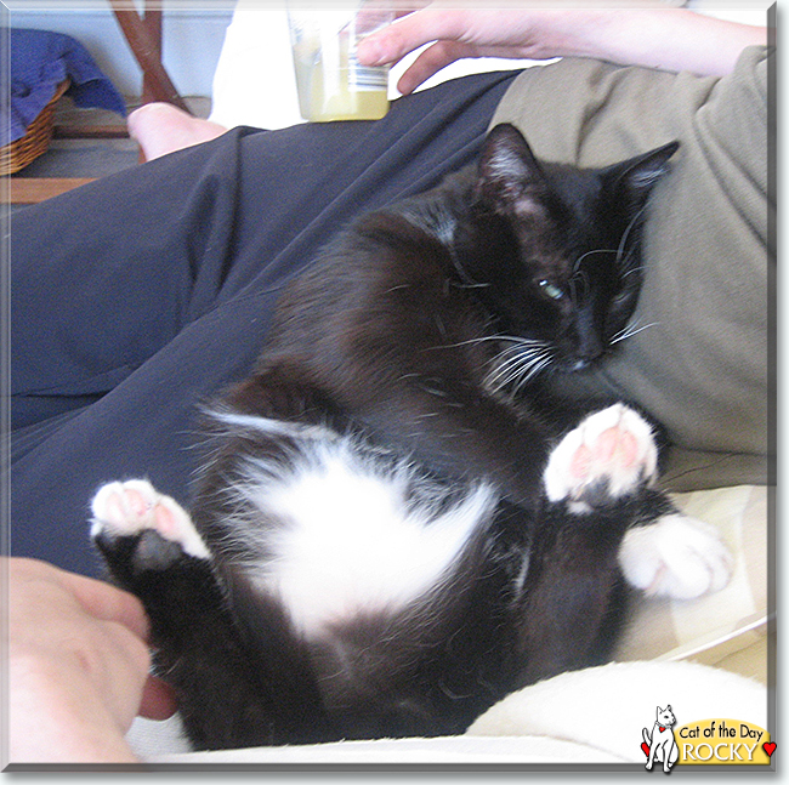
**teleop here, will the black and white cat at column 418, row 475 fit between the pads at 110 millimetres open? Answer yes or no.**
No

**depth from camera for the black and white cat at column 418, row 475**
Depth: 431 millimetres.

